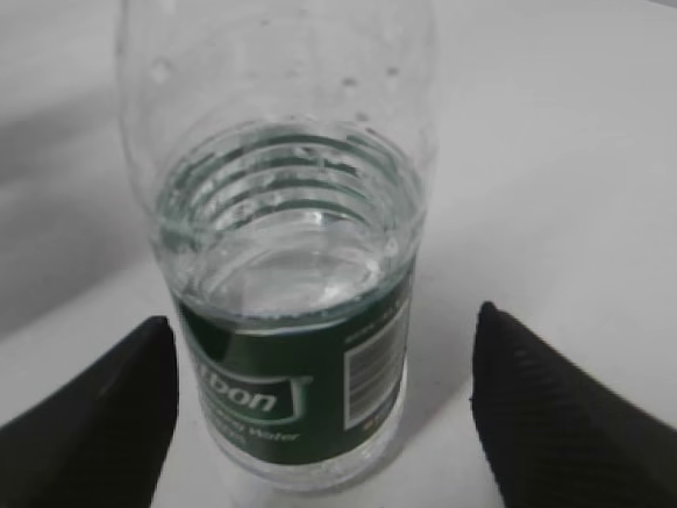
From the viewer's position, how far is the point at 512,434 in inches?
4.00

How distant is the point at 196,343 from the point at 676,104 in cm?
29.4

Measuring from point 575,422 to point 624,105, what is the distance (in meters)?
0.271

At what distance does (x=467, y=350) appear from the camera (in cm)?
19.3

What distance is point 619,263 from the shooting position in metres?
0.220

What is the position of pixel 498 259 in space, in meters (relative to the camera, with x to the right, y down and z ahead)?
(0.062, 0.002, 0.223)

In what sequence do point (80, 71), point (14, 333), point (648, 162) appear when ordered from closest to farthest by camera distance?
point (14, 333) → point (648, 162) → point (80, 71)

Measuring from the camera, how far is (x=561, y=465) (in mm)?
84

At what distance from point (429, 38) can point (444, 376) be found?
0.830 ft

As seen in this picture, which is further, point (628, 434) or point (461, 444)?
point (461, 444)

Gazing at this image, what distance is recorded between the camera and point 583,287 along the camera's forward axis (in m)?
0.212

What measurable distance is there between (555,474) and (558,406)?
10 mm

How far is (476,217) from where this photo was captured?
9.45 inches

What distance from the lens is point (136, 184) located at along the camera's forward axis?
26.1 centimetres

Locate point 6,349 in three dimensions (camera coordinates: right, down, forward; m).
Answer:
(-0.114, 0.033, 0.198)

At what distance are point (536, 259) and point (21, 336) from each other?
191 millimetres

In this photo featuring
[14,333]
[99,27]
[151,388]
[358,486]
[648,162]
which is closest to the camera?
[151,388]

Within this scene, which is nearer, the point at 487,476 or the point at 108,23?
the point at 487,476

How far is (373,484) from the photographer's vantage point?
16.3cm

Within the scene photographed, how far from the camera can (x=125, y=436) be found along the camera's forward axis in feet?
0.307

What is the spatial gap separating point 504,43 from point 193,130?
0.662 ft

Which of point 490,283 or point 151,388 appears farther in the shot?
point 490,283

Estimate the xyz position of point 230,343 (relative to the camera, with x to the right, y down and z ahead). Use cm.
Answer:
(-2.0, 1.6, 10.5)
